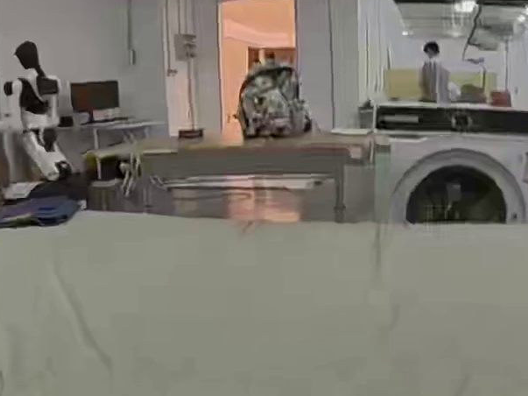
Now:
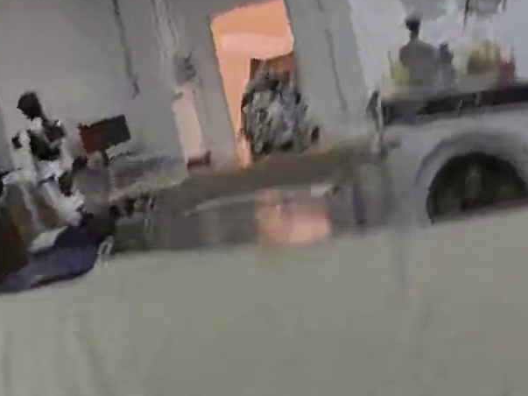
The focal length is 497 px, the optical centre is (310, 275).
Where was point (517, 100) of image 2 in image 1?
[508, 130]
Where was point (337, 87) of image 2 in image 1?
[331, 88]
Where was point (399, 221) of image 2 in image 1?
[378, 220]
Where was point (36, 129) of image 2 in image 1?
[29, 79]
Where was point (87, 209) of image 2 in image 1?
[67, 166]
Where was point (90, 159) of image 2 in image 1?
[77, 118]
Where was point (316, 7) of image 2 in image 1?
[324, 10]
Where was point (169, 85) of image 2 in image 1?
[167, 59]
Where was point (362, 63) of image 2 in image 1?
[359, 70]
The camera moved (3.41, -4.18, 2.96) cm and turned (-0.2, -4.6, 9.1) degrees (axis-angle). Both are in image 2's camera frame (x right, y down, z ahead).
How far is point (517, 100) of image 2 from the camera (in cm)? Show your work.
Same point in image 1: (508, 130)
Lens distortion: too large to triangulate
Estimated depth ~ 140.7 cm
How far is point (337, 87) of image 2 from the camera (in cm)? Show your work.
Same point in image 1: (331, 88)
Lens distortion: too large to triangulate
Estimated depth ~ 621.8 cm
